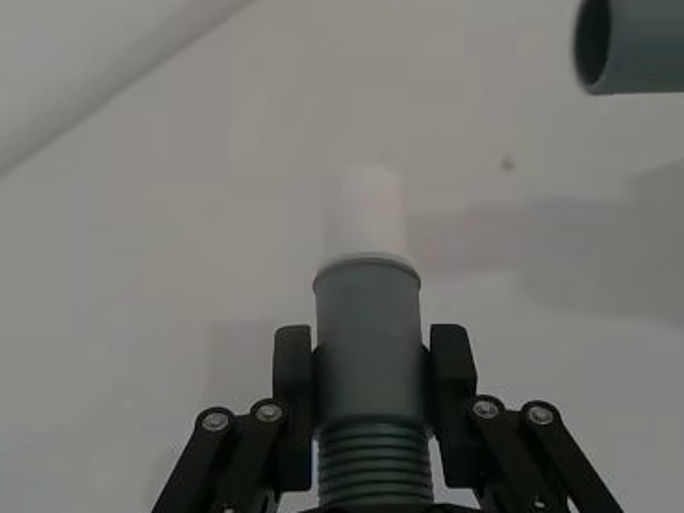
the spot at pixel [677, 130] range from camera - 30.1 cm.
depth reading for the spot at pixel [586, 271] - 26.1 cm.
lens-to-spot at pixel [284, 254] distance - 29.1 cm.
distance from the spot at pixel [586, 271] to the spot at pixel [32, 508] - 21.0 cm.
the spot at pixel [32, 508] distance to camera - 24.6 cm.
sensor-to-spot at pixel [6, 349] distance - 28.4 cm.
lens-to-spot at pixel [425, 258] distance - 27.2 cm.
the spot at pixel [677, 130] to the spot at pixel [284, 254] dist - 17.0 cm.
